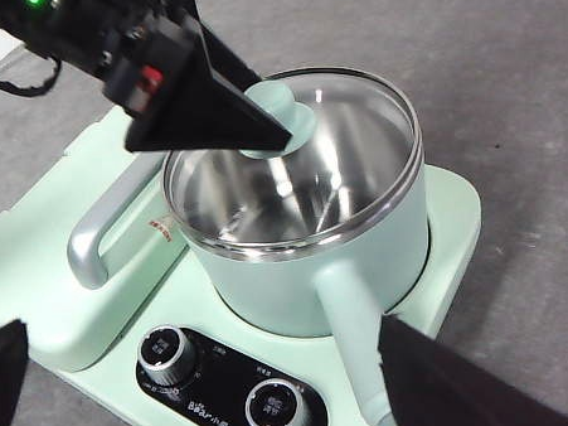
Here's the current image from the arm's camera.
Operator: What forward advance puts the fingertips level with the curved silver handle located at x=85, y=259 (inches)? Format: JSON
Robot: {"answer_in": 9.5}
Operator: which way to nudge the arm for the curved silver handle located at x=85, y=259, left or right
Format: JSON
Robot: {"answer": "left"}
